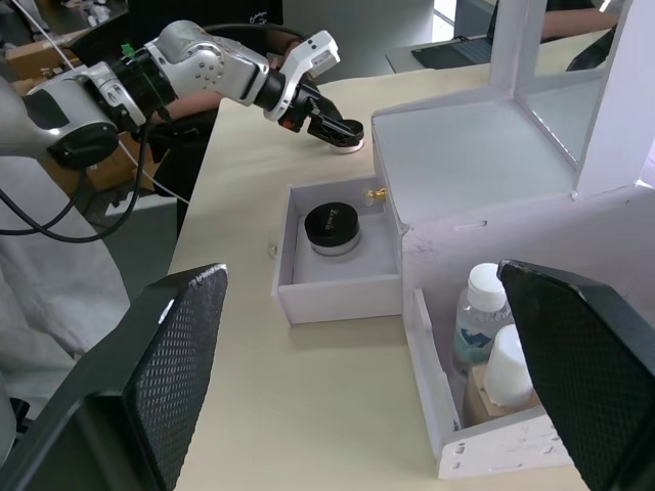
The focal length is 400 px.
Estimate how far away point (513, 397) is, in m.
0.206
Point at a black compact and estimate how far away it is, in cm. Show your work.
Pixel: (333, 229)
Edge pixels: (307, 234), (358, 224)
Apparent size = √((358 - 307)² + (234 - 224)²) = 52 px
True size ≈ 4.9 cm
Distance = focal length · true size / apparent size = 400 · 4.9 / 52 = 37.7 cm
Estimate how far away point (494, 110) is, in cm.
34.6
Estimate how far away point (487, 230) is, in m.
0.260
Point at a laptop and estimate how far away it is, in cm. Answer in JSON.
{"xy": [465, 51], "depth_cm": 107.1}
